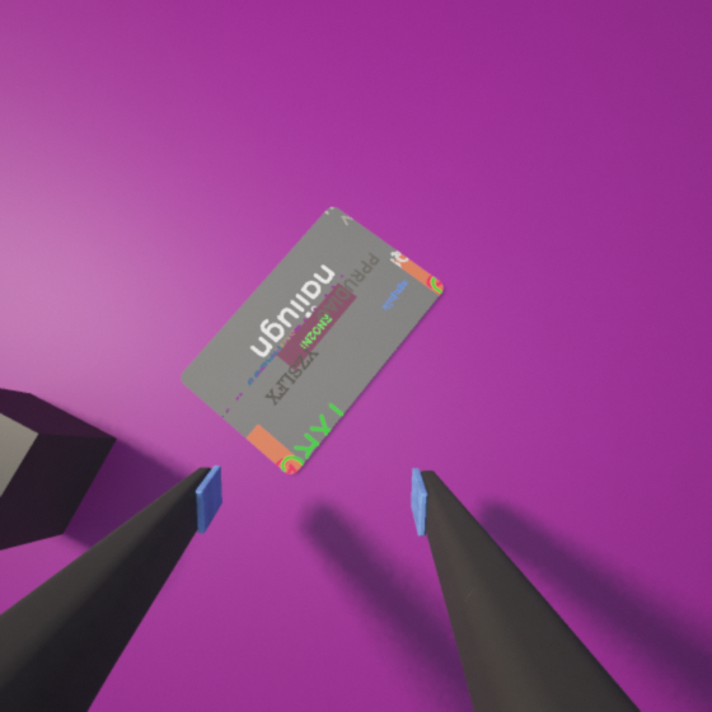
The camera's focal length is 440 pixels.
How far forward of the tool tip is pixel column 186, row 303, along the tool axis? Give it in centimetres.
4.9 cm
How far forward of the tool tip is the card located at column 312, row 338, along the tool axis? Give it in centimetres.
4.1 cm
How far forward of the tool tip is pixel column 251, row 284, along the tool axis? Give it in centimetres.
5.1 cm
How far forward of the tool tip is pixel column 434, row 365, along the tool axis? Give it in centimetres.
3.6 cm
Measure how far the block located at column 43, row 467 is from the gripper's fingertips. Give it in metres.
0.078 m
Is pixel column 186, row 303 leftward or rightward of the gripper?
left
